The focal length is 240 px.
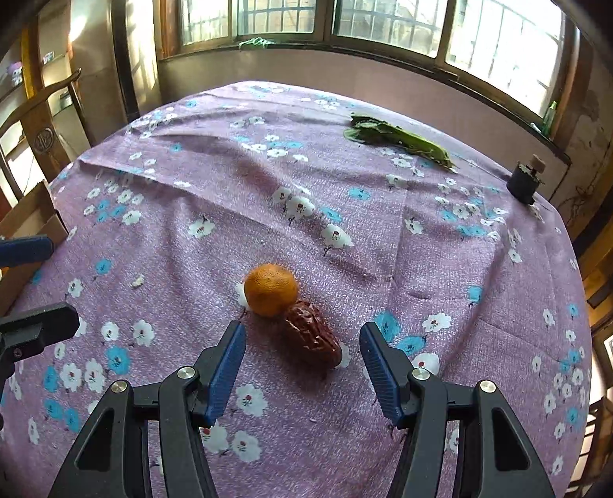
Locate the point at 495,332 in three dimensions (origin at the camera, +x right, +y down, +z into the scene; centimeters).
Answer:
(16.3, 6.8, 15.0)

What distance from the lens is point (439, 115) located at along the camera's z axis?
0.842 meters

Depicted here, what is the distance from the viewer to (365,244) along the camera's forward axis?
0.649 ft

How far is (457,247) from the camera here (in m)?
0.210

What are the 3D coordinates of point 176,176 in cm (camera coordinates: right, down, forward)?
(-15.6, -9.0, 25.4)

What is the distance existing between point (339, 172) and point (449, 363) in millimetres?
217

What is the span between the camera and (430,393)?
0.198 ft

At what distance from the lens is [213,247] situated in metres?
0.186

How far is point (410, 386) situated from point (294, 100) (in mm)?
533

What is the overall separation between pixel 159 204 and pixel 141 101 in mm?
1831

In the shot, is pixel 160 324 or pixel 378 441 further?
pixel 160 324

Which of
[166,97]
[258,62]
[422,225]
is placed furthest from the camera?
[166,97]

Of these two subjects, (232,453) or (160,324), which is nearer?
(232,453)

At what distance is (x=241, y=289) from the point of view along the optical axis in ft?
0.537

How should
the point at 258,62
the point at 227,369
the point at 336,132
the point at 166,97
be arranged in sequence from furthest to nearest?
the point at 166,97, the point at 258,62, the point at 336,132, the point at 227,369

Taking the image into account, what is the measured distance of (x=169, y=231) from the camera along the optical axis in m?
0.192

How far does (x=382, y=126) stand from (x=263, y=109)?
0.230 m

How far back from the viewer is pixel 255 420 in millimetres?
110

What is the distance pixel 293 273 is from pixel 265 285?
0.038m

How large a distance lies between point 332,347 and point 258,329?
5.1cm

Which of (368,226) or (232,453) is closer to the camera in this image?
(232,453)

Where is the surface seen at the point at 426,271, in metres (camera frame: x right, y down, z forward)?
(0.102, 0.018, 0.187)

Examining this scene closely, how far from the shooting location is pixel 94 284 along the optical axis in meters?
0.153
